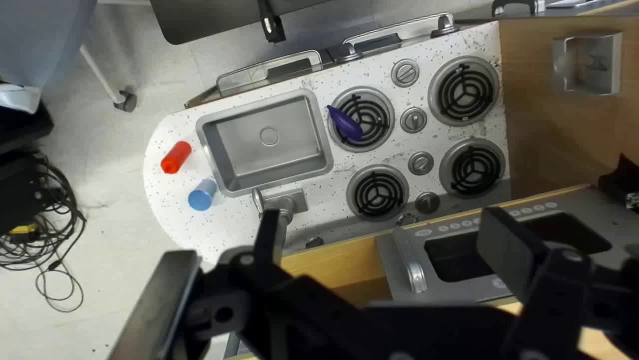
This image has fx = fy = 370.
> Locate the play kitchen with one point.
x=543, y=140
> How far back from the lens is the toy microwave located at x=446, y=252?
The toy microwave located at x=446, y=252 sits about 21.1 in away.
